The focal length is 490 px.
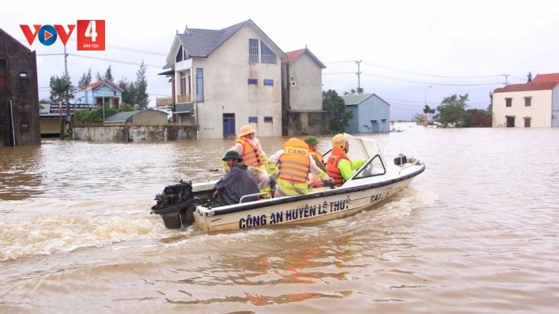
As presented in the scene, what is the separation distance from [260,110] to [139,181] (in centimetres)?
2969

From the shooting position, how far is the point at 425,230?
7.54m

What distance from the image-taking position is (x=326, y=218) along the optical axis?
27.1 ft

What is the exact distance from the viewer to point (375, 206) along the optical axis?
928cm

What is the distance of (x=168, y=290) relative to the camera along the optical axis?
501 cm

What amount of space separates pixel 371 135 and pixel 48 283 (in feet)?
140

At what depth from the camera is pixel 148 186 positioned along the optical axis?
12.4 metres

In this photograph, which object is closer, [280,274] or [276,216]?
[280,274]

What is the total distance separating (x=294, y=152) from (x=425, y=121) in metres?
69.0

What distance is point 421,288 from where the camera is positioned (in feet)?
16.6

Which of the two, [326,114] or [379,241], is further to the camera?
[326,114]

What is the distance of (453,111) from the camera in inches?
2525

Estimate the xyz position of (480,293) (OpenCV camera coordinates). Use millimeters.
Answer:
(2025, 1379, 4895)

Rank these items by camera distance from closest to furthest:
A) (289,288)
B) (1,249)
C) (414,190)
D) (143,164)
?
(289,288) → (1,249) → (414,190) → (143,164)

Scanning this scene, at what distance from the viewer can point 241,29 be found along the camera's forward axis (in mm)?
40625

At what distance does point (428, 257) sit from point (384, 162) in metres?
3.71

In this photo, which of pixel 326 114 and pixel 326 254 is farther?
pixel 326 114

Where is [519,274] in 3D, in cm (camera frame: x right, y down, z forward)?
(269, 132, 544)

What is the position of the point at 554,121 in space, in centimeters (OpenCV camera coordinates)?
(3272, -421, 5769)

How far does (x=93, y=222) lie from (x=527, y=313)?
6.23 m

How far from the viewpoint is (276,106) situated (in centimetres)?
4359

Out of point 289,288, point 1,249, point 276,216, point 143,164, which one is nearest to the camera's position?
point 289,288

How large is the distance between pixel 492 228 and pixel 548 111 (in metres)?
57.9
